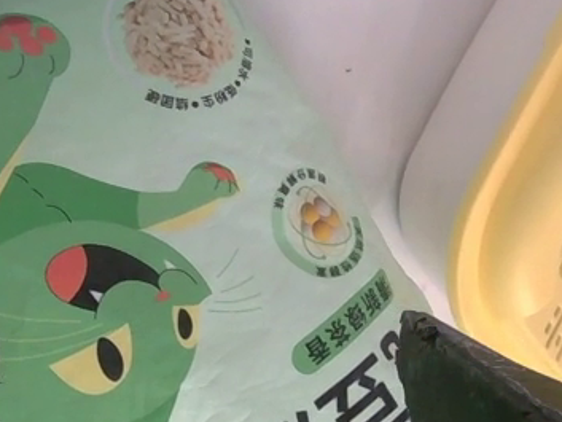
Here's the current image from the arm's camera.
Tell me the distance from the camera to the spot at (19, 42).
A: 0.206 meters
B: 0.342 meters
A
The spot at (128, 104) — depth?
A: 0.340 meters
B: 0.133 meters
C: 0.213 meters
C
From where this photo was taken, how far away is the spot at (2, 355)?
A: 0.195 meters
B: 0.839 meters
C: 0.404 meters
A
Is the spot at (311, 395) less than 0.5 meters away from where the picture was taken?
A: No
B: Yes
B
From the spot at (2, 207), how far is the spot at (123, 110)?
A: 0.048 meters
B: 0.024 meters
A
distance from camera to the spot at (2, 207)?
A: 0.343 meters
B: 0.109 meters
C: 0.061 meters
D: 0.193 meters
D
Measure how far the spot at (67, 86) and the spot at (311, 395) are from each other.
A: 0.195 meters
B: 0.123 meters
B
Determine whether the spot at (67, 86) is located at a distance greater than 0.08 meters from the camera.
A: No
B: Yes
B
